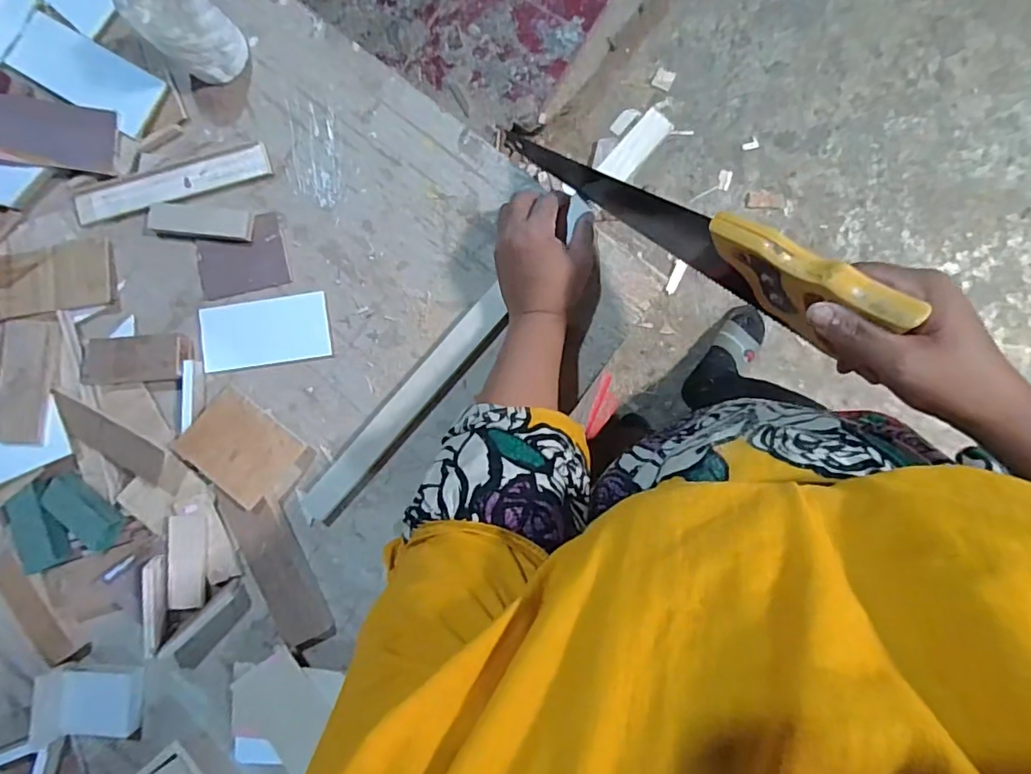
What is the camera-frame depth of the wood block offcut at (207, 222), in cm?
54.8
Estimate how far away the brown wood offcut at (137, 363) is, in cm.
54.7
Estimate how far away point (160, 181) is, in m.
0.552
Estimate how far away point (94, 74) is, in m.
0.554
